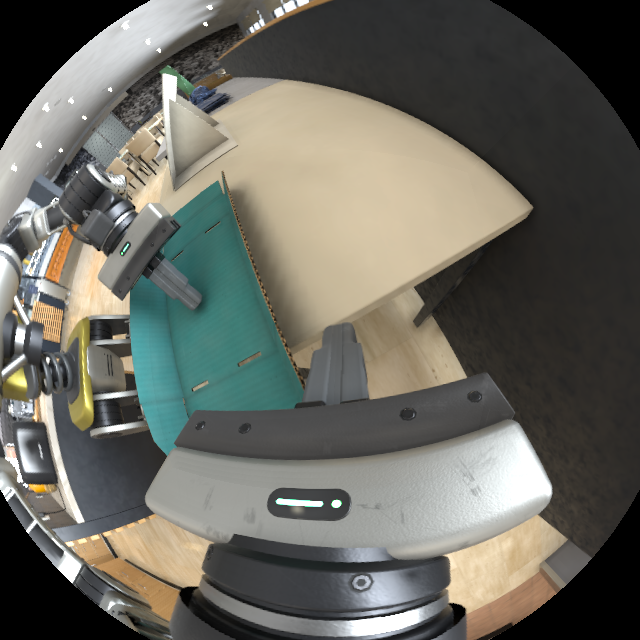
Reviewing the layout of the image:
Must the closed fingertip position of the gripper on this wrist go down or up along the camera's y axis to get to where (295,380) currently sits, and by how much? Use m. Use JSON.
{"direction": "down", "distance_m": 0.039}

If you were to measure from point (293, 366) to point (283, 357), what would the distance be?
0.039 meters

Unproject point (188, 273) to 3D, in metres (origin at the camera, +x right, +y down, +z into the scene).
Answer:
(-0.198, -0.070, 0.282)

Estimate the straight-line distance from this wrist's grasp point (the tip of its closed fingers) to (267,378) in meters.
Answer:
0.103

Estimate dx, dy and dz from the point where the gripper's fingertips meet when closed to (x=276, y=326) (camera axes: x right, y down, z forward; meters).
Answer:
(-0.048, -0.006, 0.013)

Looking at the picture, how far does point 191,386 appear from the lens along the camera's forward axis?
0.233 meters

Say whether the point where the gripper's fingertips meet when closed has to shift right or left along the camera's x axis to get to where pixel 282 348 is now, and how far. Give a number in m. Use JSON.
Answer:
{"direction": "left", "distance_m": 0.045}

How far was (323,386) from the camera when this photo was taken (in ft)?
0.301

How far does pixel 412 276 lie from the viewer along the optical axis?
0.677 ft

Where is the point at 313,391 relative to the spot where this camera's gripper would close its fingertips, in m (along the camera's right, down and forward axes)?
(-0.017, 0.019, -0.061)

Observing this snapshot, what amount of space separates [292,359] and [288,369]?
0.039m

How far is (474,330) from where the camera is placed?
55.8cm

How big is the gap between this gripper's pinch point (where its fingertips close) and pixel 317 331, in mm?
67

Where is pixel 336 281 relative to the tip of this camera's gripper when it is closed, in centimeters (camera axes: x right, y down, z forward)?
(0.2, -5.1, 7.3)

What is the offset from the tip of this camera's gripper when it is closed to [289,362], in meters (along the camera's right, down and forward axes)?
(-0.038, 0.021, 0.013)

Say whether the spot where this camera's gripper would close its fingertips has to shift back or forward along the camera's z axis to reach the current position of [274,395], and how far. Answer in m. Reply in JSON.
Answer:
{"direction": "forward", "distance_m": 0.055}

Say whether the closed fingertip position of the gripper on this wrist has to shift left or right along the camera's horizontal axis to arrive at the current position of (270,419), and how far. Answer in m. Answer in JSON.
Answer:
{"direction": "left", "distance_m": 0.031}

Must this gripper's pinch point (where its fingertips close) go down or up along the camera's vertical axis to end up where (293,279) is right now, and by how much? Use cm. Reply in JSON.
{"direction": "up", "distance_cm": 5.6}

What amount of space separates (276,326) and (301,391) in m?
0.055

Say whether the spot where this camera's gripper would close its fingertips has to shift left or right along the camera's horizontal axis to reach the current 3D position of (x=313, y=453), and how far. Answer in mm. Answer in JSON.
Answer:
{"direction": "left", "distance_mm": 16}
